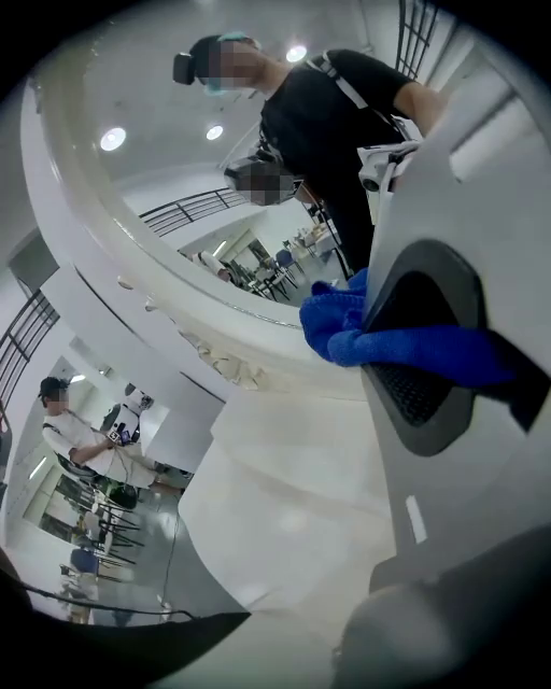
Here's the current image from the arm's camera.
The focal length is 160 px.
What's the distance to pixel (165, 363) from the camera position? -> 94.6 centimetres
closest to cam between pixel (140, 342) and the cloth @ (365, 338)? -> the cloth @ (365, 338)
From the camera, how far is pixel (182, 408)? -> 98.6 centimetres
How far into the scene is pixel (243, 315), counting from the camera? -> 17.8 centimetres
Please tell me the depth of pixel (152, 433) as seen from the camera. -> 87.4 centimetres
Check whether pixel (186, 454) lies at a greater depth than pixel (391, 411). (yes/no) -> yes
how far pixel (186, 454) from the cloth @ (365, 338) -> 139.4 centimetres
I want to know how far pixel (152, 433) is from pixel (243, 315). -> 126.0 centimetres
